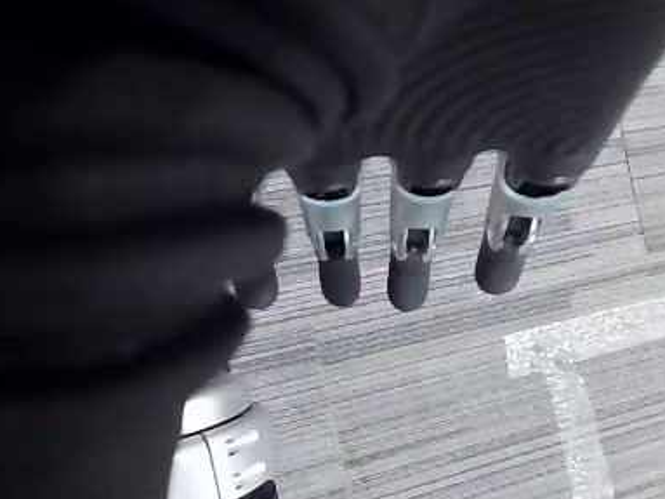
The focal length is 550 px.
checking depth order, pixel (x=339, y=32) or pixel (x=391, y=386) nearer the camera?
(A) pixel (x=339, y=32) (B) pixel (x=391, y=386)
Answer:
A
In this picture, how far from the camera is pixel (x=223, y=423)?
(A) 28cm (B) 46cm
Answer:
A
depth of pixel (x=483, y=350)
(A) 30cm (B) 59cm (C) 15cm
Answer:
B
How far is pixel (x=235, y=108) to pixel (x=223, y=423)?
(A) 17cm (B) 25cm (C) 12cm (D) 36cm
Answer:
B
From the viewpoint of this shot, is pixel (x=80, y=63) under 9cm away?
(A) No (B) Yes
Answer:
B
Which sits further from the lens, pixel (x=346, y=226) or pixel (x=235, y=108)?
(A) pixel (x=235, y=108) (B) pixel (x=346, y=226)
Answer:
B
